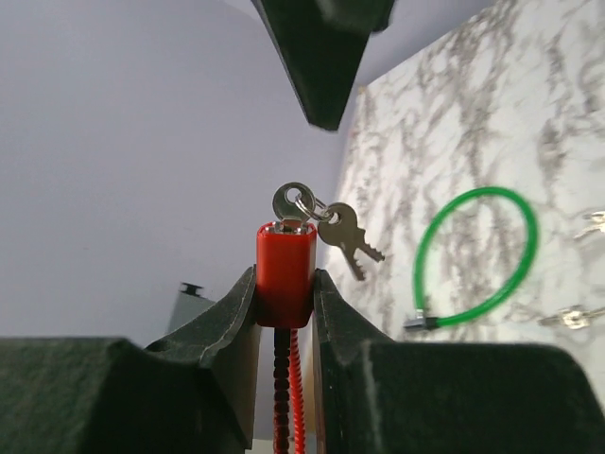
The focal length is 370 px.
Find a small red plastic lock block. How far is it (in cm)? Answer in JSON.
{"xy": [285, 253], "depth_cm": 11.4}
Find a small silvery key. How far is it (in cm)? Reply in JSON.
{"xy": [574, 317], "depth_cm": 41.8}
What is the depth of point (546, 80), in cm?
54.2
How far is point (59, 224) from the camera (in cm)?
62.8
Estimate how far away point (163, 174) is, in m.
0.724
